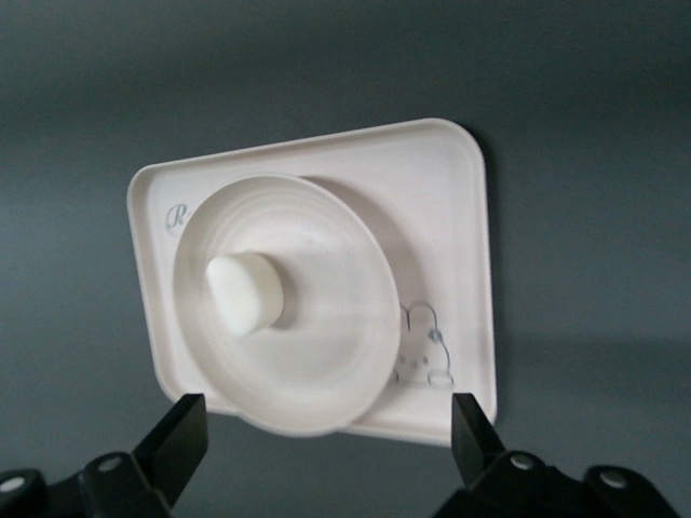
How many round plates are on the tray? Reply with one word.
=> One
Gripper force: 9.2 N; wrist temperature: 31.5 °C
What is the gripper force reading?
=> 9.2 N
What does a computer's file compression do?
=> It encodes a file's data so that it takes up less storage space.
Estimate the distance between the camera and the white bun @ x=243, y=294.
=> approximately 300 mm
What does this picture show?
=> It shows a smooth white bun-like object on a round plate, which sits on a pale tray in front of a robot gripper.
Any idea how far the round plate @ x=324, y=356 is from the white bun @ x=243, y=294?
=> approximately 81 mm
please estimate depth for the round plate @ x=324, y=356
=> approximately 327 mm
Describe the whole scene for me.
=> A pale rectangular tray with rounded corners lies on a dark grey surface, with a round plate on it and a small, smooth white object on the plate. The tray has a letter R and part of a cartoon character drawn on it. Two black gripper fingers reach in from the bottom of the view.
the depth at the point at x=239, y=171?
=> approximately 333 mm
